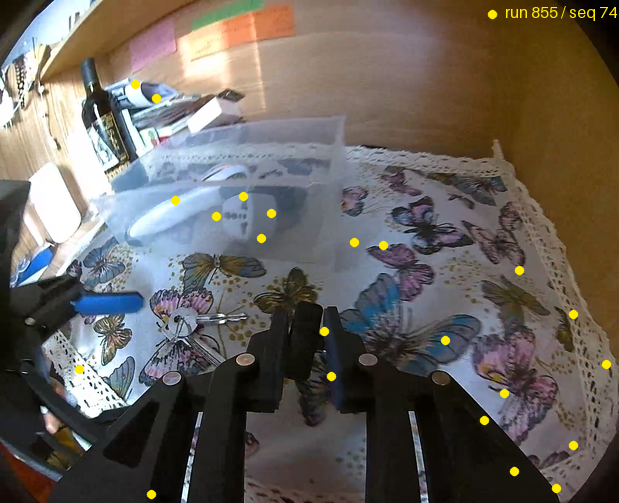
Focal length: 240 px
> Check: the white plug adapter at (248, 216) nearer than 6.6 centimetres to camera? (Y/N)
N
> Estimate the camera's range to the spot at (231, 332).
14.6 centimetres
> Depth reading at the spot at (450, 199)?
22.3 centimetres
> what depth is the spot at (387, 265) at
17.2 centimetres
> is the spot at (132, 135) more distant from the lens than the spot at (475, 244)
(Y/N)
Y
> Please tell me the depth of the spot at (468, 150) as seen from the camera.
30.3 centimetres
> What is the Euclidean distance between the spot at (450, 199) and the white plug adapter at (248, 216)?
21.2 centimetres
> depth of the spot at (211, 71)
31.4 centimetres
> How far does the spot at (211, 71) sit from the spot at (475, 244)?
48.2 centimetres
